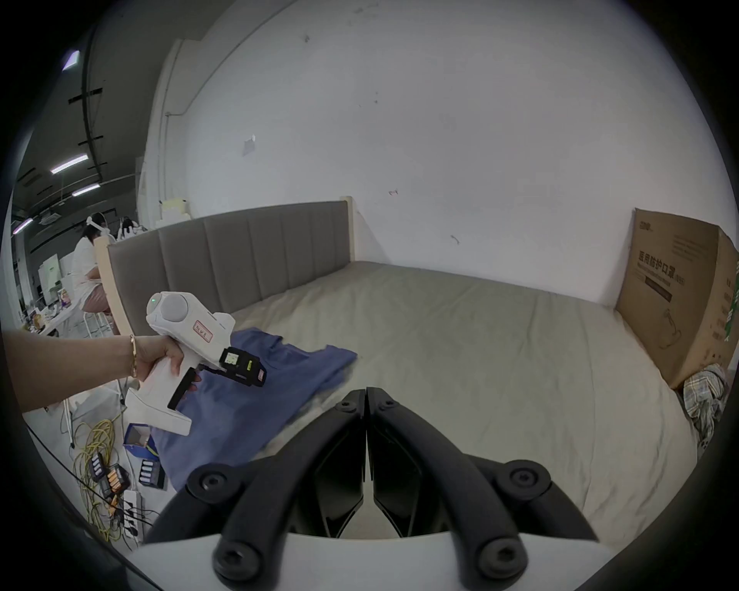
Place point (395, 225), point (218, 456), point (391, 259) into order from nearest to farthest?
point (218, 456) < point (395, 225) < point (391, 259)

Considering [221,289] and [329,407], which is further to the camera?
[221,289]

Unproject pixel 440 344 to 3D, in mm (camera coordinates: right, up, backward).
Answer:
(173, -118, -506)

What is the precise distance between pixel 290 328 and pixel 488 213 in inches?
36.64

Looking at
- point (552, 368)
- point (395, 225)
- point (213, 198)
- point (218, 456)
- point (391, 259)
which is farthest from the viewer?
point (213, 198)

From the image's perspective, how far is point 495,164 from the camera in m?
0.745

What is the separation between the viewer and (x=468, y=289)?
821 millimetres

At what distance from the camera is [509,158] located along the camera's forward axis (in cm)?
70.0

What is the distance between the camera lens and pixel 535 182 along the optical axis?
2.233 feet

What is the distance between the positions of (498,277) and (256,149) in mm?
2013

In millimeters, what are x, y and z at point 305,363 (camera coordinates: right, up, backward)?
(-139, -145, -447)

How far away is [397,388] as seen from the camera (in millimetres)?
386

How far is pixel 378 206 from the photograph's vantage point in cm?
112.2

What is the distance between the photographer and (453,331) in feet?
1.814

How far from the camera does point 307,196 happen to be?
1.337 meters

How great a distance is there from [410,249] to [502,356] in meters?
0.786

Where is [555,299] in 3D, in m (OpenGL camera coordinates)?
(0.777, -0.016, -0.703)

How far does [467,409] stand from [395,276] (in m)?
0.729

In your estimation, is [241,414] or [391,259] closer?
[241,414]

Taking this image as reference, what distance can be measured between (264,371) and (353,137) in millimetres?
1238

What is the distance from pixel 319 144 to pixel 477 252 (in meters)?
1.133

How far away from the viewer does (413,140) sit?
88.6cm
